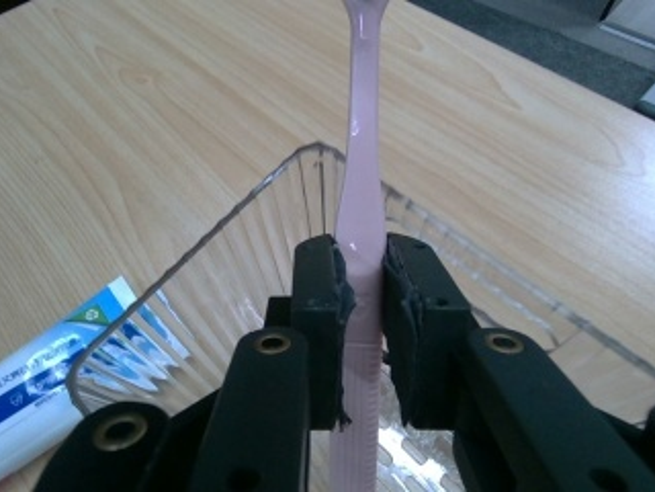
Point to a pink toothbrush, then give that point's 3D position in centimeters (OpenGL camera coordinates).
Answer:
[359,185], at (0.7, 1.3, -9.6)

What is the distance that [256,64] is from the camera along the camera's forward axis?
322 mm

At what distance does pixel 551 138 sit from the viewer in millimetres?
277

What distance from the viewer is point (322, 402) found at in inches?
3.06

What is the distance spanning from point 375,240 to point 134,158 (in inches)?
9.24

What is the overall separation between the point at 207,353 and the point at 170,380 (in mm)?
16

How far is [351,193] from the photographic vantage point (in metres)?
0.096

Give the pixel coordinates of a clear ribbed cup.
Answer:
(236, 255)

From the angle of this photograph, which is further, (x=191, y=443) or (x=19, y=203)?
(x=19, y=203)

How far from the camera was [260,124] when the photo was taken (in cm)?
29.1

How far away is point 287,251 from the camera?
0.151m

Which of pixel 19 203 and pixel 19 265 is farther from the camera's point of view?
pixel 19 203

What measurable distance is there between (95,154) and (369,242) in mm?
254

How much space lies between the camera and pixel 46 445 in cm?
18.6

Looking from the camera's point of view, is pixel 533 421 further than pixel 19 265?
No

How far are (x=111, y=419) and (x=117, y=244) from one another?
0.210 metres

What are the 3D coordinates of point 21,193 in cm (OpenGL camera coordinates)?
(-18.8, 3.2, -26.9)

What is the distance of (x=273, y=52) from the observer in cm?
32.9

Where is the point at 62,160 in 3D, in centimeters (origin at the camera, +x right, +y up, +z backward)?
(-17.0, 5.5, -28.2)
